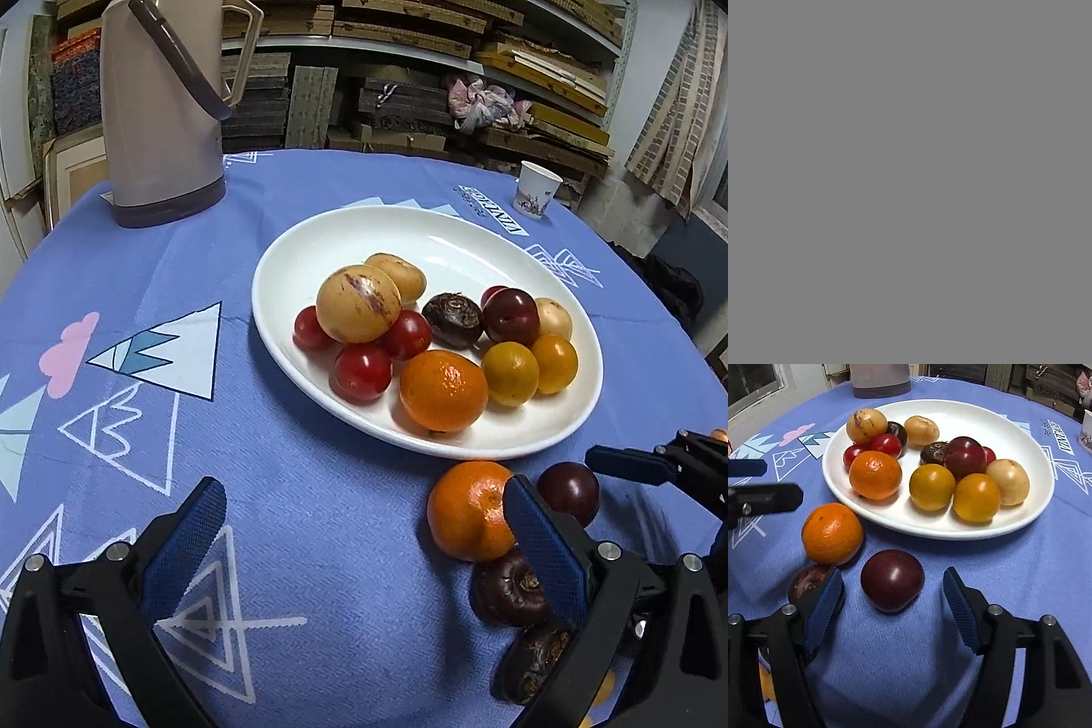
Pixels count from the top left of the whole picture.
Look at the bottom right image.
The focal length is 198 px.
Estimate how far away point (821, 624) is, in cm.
7.8
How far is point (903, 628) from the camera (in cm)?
11.8
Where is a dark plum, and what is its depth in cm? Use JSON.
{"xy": [892, 580], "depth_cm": 10.9}
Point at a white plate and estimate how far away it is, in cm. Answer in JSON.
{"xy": [1039, 503], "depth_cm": 13.1}
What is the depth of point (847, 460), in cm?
19.2
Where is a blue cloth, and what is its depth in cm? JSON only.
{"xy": [1056, 583], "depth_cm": 11.8}
